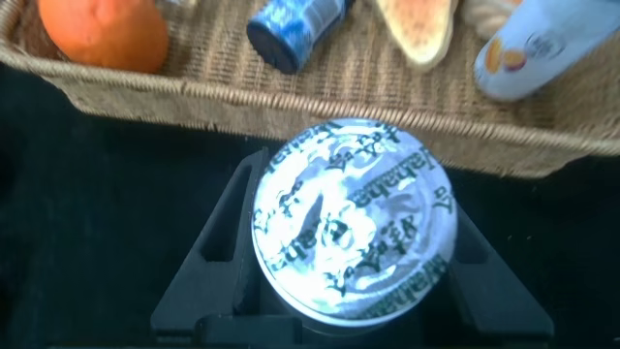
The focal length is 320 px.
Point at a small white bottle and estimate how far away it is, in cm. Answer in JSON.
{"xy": [554, 29], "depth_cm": 17.1}
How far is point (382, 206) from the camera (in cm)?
7.9
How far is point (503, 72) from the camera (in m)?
0.214
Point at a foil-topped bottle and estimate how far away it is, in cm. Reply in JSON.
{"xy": [354, 219], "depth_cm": 7.6}
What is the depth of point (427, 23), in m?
0.216
